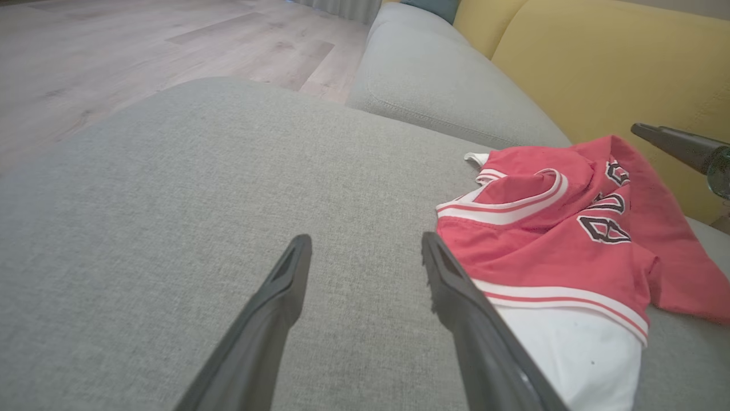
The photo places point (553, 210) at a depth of 24 cm.
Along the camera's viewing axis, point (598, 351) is 16 cm out.
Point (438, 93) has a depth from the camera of 62 cm.
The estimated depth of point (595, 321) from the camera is 17 cm.
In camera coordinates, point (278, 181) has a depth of 23 cm.
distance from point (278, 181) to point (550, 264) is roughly 22 cm
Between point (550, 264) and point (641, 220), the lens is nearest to point (550, 264).
